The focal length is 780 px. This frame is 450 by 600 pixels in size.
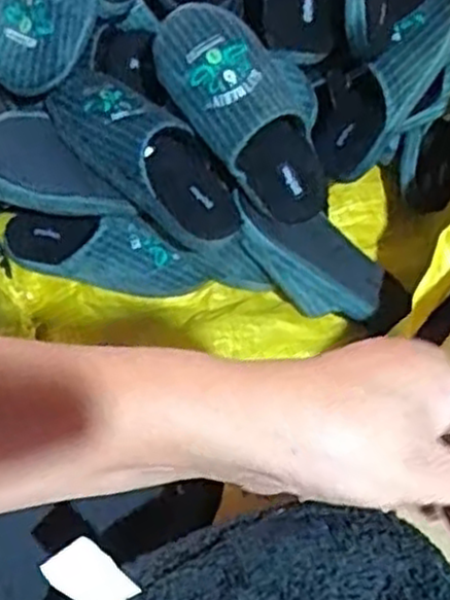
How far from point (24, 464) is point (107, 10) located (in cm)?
73.9

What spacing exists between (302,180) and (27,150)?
0.302 metres

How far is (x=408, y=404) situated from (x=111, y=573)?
164mm

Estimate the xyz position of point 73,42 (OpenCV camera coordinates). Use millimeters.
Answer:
(-160, -270, 846)

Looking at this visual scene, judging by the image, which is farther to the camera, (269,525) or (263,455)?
(269,525)

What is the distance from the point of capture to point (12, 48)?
2.786ft

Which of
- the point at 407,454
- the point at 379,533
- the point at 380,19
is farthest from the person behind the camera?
the point at 380,19

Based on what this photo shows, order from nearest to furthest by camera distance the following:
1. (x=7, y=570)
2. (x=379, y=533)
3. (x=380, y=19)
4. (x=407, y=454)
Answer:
(x=407, y=454) < (x=379, y=533) < (x=7, y=570) < (x=380, y=19)

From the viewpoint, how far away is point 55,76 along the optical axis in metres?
0.857

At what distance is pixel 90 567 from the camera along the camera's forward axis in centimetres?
34.8

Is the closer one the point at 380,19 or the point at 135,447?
the point at 135,447

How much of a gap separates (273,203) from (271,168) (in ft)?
0.148

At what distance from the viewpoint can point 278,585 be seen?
0.320 m

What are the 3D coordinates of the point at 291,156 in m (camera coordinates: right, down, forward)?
(0.071, -0.151, 0.854)

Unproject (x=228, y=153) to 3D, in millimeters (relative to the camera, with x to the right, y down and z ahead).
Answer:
(3, -152, 837)

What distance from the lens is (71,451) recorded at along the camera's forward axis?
28.5cm

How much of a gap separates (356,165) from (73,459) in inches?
28.57

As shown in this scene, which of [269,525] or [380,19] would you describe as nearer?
[269,525]

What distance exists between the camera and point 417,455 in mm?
280

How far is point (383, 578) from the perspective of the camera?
1.012 ft

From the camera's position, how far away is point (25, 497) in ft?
0.994

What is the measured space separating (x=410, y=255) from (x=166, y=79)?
391 millimetres

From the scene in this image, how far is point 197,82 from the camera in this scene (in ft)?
2.735
